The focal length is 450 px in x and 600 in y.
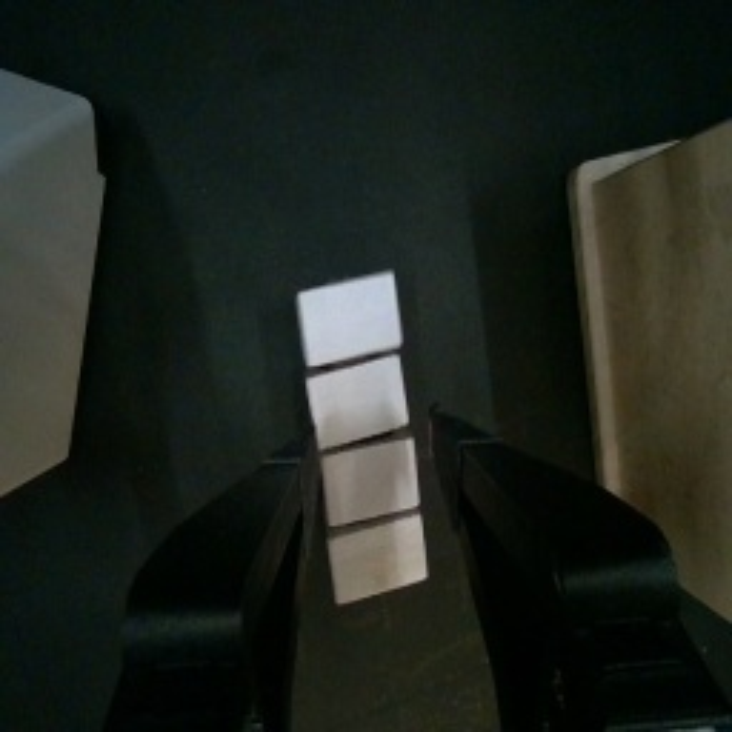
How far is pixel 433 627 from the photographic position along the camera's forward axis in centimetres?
22.1

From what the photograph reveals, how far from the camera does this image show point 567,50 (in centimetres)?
20.7

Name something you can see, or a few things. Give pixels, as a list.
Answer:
- roll (367, 433)

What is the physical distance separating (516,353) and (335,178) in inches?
4.12

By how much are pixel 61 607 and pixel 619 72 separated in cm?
32.0

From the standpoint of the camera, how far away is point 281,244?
0.200 meters

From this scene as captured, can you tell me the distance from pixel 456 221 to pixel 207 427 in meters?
0.134

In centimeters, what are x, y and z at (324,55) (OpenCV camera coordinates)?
(-1.9, -10.3, 19.6)

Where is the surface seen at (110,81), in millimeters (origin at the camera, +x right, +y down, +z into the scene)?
(-109, -91, 187)

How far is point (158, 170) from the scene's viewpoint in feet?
0.630

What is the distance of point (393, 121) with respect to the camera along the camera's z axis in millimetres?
201

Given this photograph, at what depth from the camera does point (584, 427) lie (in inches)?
8.74

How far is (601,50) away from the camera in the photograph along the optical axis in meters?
0.208

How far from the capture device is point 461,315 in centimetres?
21.1

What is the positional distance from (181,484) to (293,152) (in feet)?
0.405
